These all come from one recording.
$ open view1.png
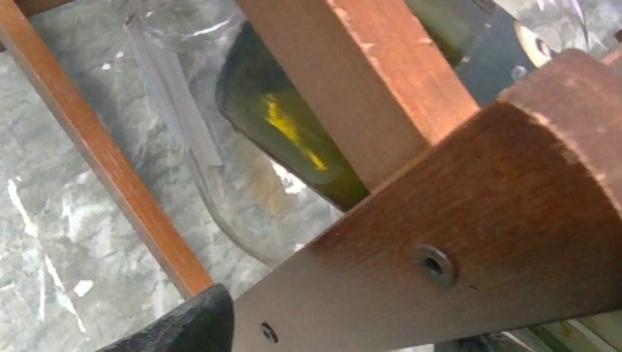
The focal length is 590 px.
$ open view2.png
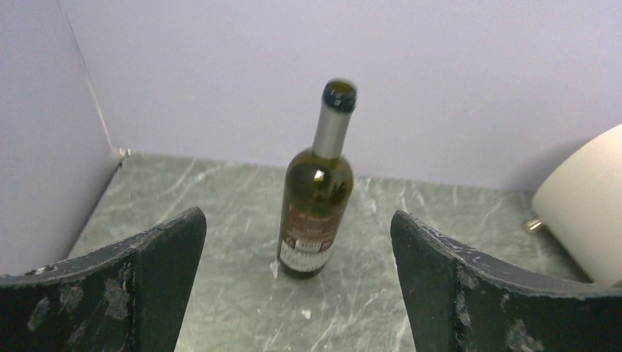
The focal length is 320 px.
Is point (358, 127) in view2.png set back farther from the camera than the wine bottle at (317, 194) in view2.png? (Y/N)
Y

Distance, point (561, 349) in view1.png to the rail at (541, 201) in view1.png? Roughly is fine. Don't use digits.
Ten centimetres

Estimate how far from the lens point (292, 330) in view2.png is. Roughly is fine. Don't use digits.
Forty centimetres

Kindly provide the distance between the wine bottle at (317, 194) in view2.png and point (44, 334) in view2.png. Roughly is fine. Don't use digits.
Twenty-seven centimetres

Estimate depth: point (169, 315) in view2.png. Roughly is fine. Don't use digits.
Eleven centimetres

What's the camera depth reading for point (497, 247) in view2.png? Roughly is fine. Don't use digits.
Fifty-four centimetres

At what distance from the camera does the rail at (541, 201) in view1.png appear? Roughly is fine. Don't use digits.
Seven centimetres

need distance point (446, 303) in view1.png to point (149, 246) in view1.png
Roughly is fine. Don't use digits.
Twenty-one centimetres

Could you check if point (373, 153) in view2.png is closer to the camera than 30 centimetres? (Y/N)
N

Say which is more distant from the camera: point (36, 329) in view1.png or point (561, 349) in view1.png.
Point (36, 329) in view1.png

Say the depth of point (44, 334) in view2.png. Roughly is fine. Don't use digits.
Six centimetres

